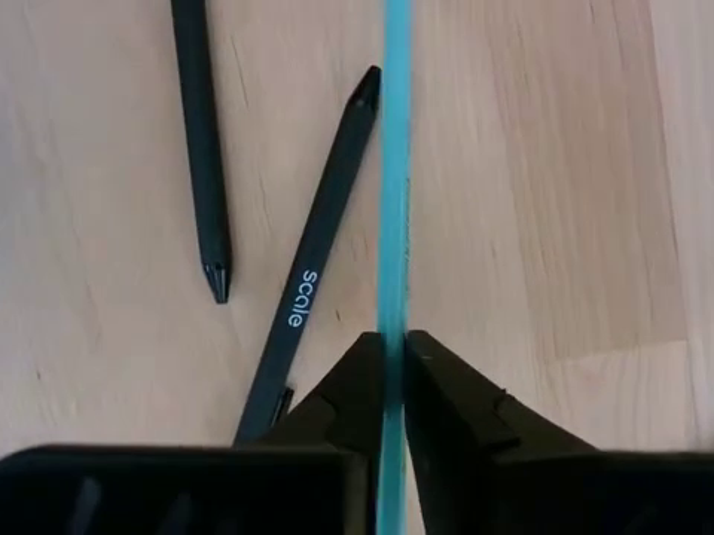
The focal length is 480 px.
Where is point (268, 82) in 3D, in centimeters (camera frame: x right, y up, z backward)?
(-2.8, 5.9, -15.3)

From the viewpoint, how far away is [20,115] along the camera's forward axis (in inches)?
6.26

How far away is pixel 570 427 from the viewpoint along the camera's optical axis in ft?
0.514

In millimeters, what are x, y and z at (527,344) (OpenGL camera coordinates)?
(55, -25, -155)

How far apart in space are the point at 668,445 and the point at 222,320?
15.1 cm

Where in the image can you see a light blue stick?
[393, 179]

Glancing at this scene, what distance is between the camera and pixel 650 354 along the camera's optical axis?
0.153 metres

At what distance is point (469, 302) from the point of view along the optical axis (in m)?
0.155

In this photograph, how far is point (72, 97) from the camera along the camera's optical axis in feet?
0.517

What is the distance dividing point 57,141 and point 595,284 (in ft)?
0.597

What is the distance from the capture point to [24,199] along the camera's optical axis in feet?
0.528

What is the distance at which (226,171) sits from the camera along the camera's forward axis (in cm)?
15.6

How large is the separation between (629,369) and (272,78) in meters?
0.147

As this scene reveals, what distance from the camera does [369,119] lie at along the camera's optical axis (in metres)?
0.148

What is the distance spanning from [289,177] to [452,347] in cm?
7.6
